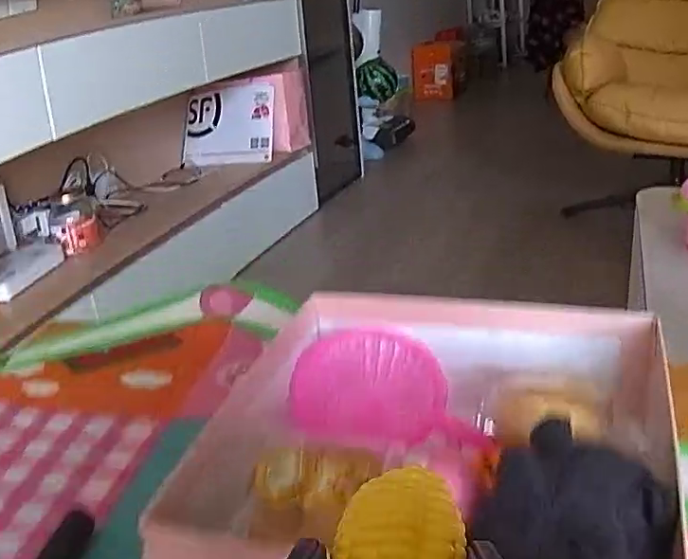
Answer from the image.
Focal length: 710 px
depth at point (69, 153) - 1.74 m
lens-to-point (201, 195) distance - 1.89 m
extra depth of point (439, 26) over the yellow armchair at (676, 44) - 2.63 m
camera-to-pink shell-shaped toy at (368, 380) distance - 0.37 m
